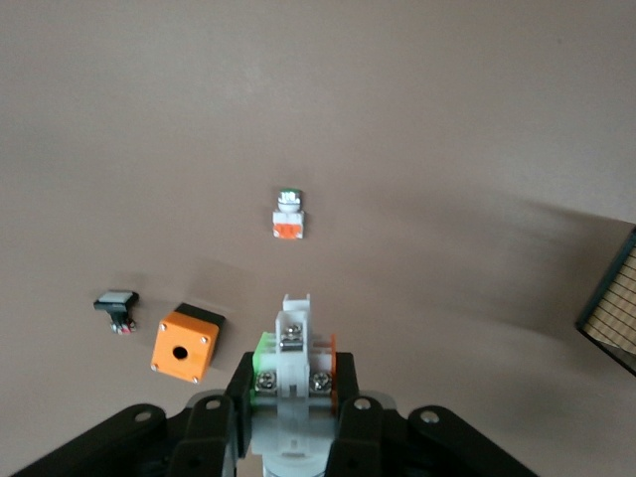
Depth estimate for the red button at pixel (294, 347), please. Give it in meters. 0.139 m.
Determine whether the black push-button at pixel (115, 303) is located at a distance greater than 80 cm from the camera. No.
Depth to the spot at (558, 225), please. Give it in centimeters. 49.9 cm.
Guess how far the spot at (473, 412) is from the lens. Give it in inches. 22.8 in.
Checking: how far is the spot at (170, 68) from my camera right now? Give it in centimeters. 48.5 cm.
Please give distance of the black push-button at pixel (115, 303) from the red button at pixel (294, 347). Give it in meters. 0.496 m.
